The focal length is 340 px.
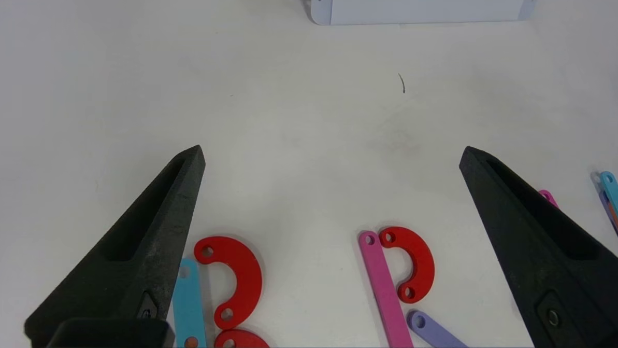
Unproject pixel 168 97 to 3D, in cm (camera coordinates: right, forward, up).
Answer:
(-13.3, 31.4, 7.3)

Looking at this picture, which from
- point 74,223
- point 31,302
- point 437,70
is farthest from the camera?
point 437,70

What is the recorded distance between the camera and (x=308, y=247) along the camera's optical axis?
293mm

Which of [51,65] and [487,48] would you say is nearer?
[51,65]

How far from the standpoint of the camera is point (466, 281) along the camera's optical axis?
12.52 inches

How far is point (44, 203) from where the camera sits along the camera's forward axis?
0.257 meters

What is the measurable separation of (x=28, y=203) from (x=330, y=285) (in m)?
0.248

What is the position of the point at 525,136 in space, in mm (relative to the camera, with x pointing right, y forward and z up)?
(263, 403, 45)

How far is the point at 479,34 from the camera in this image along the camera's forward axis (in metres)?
0.454

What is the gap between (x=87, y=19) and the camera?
12.79 inches

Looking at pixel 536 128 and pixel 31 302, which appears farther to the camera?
pixel 536 128

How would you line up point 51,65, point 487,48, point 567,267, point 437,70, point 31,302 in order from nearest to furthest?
1. point 567,267
2. point 31,302
3. point 51,65
4. point 437,70
5. point 487,48

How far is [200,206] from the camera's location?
0.283 m

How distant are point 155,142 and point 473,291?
1.064 ft

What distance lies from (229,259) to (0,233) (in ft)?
0.551

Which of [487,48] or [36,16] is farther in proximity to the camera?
[487,48]

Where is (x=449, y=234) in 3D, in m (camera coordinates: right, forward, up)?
(0.139, 0.331, -0.059)

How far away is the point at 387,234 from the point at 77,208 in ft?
0.863

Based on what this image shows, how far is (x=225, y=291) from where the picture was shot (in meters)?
0.263

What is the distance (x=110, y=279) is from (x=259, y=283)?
20.9 centimetres

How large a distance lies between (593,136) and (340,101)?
1.128 ft

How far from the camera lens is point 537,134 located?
1.342 feet

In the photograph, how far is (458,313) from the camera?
0.305m
